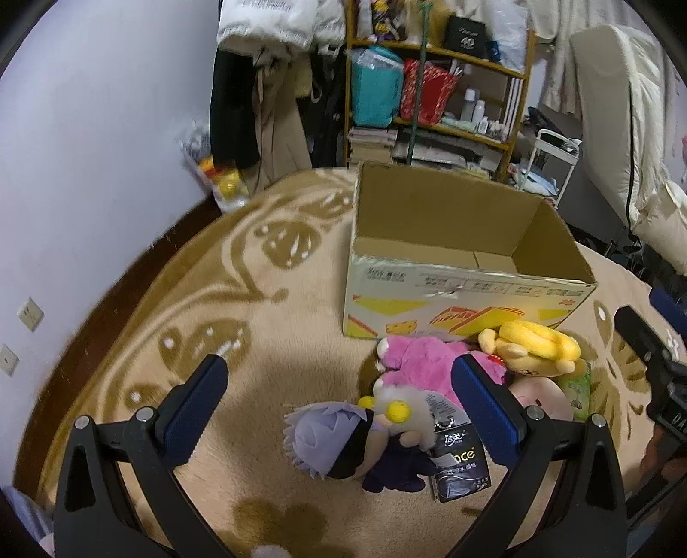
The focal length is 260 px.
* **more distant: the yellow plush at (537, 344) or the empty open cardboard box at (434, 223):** The empty open cardboard box.
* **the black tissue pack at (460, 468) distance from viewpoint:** 6 inches.
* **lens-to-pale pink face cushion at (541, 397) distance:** 6 inches.
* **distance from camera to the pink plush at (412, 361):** 8 inches.
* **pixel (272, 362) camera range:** 9 inches.
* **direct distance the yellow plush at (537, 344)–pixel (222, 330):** 12 inches.
